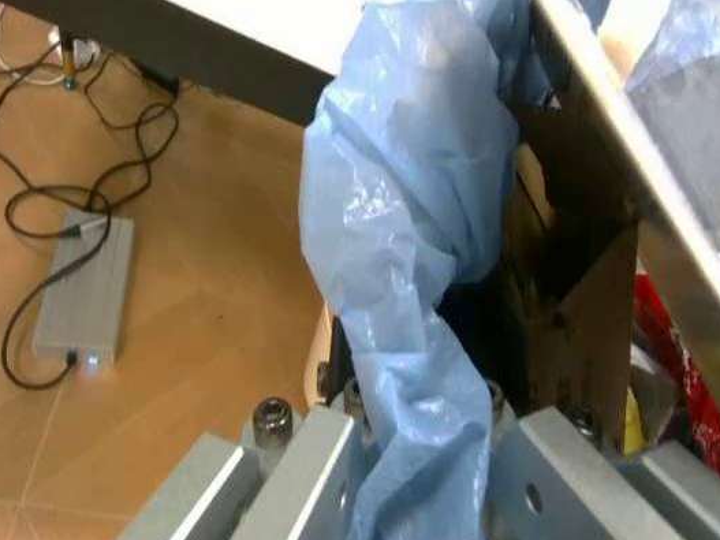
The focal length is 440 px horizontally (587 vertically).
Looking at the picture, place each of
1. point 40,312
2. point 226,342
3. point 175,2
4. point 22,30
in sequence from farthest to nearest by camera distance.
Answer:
point 22,30 → point 226,342 → point 40,312 → point 175,2

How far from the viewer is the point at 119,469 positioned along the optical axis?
2.591 feet

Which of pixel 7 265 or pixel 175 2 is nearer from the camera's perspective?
pixel 175 2

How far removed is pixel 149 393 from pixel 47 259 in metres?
0.310

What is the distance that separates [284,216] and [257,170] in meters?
0.137

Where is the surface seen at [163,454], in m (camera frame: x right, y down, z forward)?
(-0.371, 0.261, 0.827)

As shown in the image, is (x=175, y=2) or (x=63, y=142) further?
(x=63, y=142)

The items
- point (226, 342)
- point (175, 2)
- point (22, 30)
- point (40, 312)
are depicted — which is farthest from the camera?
point (22, 30)

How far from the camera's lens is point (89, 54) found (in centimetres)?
114.7

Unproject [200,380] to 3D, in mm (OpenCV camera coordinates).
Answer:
(-332, 173, 917)

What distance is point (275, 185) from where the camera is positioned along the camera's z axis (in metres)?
1.249

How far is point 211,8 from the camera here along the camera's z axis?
235mm

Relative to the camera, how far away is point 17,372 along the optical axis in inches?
31.45

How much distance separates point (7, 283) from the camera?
0.865 m

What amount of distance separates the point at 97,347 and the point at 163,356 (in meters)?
0.121

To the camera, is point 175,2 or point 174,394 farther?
point 174,394

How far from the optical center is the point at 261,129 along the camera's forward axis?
132.9cm

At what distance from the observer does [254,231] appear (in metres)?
1.148

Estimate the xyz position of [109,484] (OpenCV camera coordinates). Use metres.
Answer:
(-0.443, 0.285, 0.774)

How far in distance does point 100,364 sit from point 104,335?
0.150ft

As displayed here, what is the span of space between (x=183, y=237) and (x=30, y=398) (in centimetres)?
39.7

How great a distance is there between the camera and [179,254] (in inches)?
40.79

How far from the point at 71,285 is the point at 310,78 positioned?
825 millimetres
